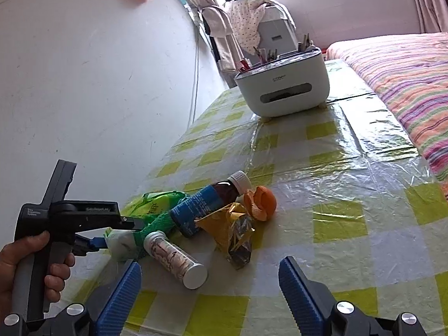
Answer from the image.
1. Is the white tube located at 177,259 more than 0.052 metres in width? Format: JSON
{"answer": false}
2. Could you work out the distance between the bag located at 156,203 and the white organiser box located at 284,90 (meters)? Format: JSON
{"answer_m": 0.333}
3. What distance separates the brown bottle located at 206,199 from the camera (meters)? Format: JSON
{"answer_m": 0.297}
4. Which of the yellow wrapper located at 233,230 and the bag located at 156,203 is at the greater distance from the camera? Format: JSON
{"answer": "bag"}
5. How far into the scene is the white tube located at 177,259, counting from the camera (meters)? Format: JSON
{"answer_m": 0.244}
